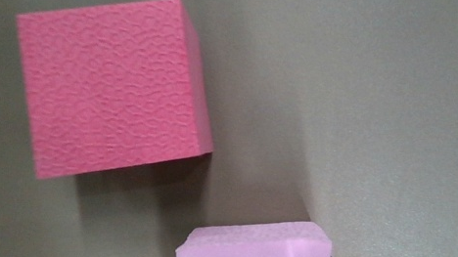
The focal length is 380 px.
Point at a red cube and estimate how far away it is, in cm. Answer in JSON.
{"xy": [113, 101], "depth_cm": 13.9}
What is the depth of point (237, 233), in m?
0.148
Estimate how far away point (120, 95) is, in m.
0.139
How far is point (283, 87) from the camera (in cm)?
19.8
